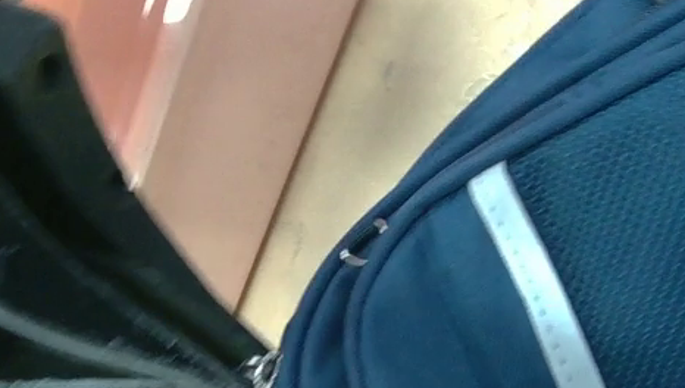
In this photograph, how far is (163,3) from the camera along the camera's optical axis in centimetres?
27.8

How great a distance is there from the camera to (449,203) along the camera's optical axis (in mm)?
153

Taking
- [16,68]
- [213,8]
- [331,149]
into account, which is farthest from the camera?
[331,149]

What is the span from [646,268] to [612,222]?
0.01 metres

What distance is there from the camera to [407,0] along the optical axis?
13.39 inches

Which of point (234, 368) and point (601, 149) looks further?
point (234, 368)

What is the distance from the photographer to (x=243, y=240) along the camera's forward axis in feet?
1.22

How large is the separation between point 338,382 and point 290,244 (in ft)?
0.74

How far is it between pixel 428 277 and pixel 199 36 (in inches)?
6.99

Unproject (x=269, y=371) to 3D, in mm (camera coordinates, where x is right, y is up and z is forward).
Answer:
(-20, -49, 173)

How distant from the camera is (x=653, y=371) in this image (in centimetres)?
12.9

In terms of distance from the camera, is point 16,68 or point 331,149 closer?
point 16,68

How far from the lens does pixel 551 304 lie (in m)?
0.14

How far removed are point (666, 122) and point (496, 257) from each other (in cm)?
4.7

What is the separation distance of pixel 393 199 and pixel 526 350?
5.0 cm

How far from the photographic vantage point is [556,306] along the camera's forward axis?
13.8 centimetres

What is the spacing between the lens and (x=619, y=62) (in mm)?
145

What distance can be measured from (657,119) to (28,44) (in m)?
0.13

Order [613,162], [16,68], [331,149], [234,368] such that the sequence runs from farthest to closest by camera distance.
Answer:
[331,149], [234,368], [613,162], [16,68]

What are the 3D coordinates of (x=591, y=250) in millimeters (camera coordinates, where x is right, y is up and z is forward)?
(55, -12, 138)

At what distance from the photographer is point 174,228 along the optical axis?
1.064 ft

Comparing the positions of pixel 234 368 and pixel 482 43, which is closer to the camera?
pixel 234 368

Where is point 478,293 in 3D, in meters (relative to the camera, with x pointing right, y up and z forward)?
(0.032, -0.023, 0.148)
